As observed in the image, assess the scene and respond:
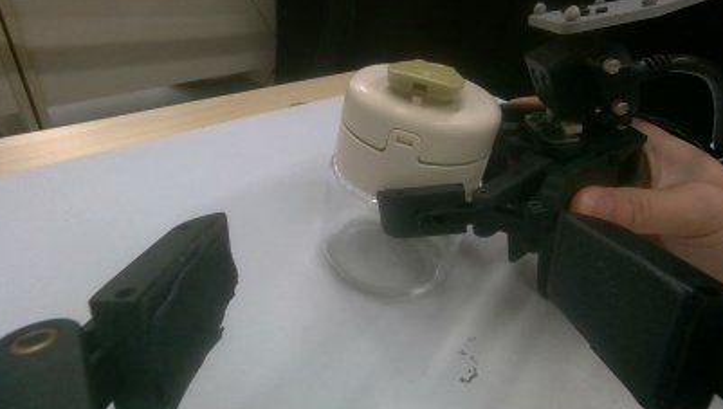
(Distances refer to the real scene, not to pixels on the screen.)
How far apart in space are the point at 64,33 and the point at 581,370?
1.510 meters

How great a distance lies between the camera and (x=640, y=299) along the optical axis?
0.230ft

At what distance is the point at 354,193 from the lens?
0.197m

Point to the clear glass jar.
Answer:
[381,253]

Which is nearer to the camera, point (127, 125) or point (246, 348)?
point (246, 348)

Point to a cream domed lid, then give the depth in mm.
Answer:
(417,127), 168 mm

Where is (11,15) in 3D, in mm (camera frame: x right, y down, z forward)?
(-951, -515, 1034)

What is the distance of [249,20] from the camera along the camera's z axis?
64.79 inches

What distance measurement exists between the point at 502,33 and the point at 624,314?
0.699 meters

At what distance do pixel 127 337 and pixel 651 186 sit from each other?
0.712 ft

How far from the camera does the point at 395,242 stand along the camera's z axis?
0.205m

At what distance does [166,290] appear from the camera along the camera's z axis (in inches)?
2.62

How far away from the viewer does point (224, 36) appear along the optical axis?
1.594 metres

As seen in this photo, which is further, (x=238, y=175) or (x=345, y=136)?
(x=238, y=175)

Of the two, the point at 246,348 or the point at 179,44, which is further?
the point at 179,44

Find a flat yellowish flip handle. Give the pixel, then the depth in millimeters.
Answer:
(422, 76), 165 millimeters

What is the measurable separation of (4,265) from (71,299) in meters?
0.047

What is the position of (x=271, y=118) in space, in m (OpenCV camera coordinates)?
(-0.094, -0.090, 0.403)

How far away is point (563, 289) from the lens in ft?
0.296

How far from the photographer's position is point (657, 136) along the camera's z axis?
0.646 ft
